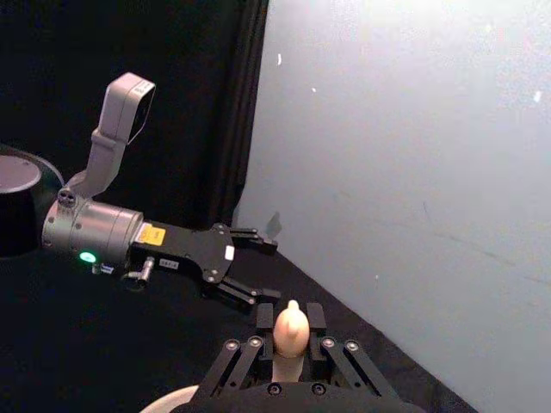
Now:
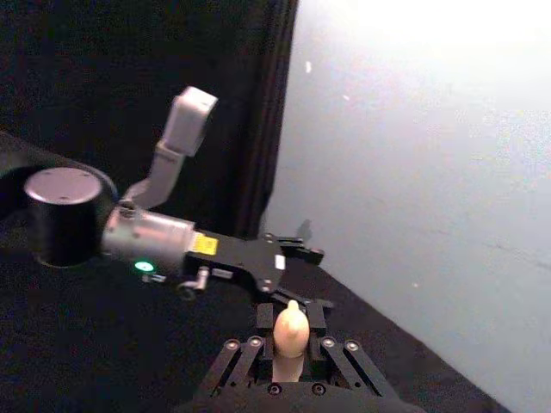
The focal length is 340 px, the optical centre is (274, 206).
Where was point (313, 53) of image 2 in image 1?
[284, 46]
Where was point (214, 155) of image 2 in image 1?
[185, 147]
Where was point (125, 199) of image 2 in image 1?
[65, 188]
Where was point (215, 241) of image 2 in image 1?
[163, 231]
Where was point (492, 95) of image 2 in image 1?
[449, 88]
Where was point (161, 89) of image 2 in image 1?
hidden
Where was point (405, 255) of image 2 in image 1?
[368, 247]
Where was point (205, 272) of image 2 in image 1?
[150, 262]
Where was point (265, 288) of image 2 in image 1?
[211, 278]
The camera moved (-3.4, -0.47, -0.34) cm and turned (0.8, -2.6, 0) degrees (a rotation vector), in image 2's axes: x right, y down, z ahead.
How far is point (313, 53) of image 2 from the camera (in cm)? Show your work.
In image 1: (284, 46)
Lens distortion: small
Corrected for the turn = (284, 46) rotated by (-0.8, 2.6, 0) degrees = (299, 51)
Disparity in x = 299 - 313 = -14 px
Pixels from centre = 299 - 274 = 25 px
Depth = (focal length * move right - pixels from centre * move ahead) / disparity = (340 * (-3.4) - 25 * (-0.34)) / (-14) = (-1156 - (-8.5)) / (-14) = -1147.5 / (-14) = 82.0 cm
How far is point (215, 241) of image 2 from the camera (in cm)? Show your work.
In image 1: (163, 231)
Lens distortion: small
Corrected for the turn = (163, 231) rotated by (-0.8, 2.6, 0) degrees = (180, 235)
Disparity in x = 180 - 215 = -35 px
Pixels from centre = 180 - 274 = -94 px
Depth = (focal length * move right - pixels from centre * move ahead) / disparity = (340 * (-3.4) - (-94) * (-0.34)) / (-35) = (-1156 - 31.96) / (-35) = -1187.96 / (-35) = 33.9 cm
